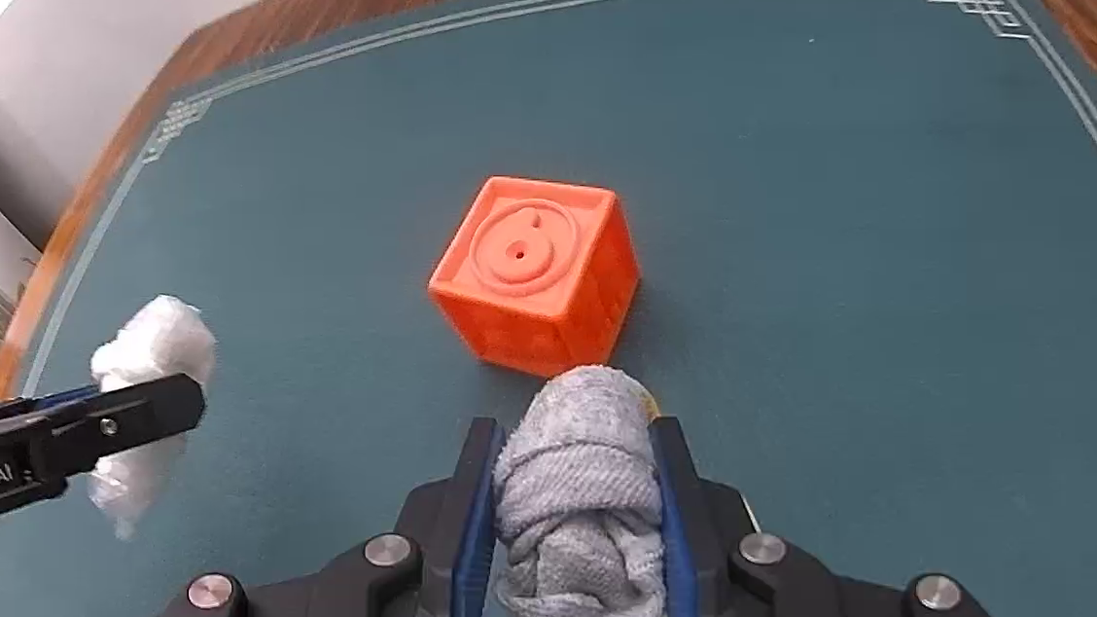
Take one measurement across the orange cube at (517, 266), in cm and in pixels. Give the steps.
True size ≈ 7.3 cm
Edge pixels: (448, 244), (632, 303)
Apparent size = √((632 − 448)² + (303 − 244)²) = 193 px
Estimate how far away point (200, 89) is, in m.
0.49
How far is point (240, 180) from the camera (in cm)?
36.7
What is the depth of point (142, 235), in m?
0.37
